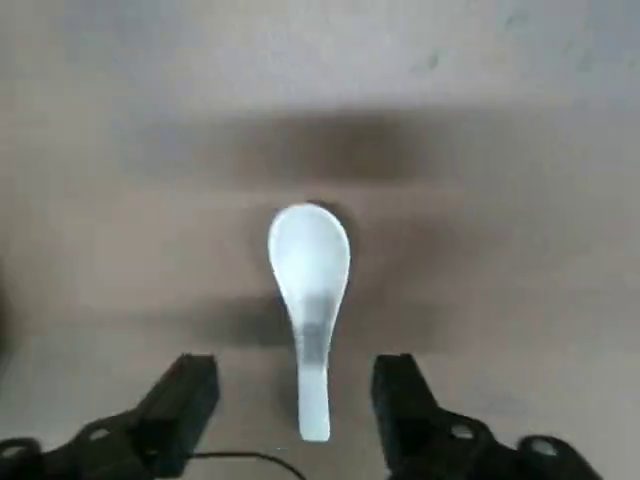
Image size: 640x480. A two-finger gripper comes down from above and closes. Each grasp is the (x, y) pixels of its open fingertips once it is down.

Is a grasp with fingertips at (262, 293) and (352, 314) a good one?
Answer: Yes

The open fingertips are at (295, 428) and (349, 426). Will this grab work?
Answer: No

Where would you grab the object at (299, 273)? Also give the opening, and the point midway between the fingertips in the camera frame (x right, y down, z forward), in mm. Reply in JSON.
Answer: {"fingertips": [[275, 332], [357, 334]], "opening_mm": 42, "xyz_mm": [-4, 46, 198]}

